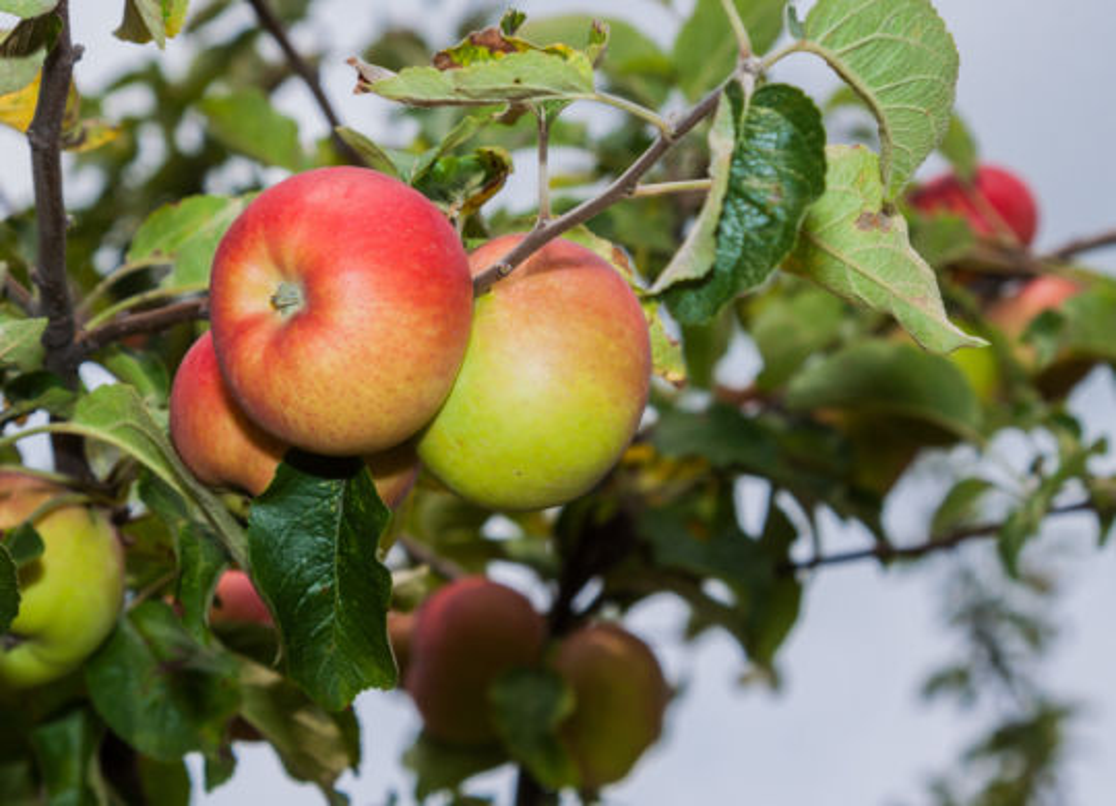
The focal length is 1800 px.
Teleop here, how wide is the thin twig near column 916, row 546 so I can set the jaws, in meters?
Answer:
0.004 meters
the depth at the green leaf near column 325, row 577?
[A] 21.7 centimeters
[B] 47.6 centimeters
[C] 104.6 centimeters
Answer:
B
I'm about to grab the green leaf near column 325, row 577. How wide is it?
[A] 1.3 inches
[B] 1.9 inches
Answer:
A
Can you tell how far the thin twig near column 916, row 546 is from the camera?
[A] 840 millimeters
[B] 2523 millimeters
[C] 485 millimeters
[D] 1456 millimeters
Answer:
A
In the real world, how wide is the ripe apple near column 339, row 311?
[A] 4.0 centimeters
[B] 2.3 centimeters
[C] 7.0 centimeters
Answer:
C
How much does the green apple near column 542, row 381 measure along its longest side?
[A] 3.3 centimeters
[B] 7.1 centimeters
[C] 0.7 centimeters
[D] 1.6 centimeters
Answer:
B
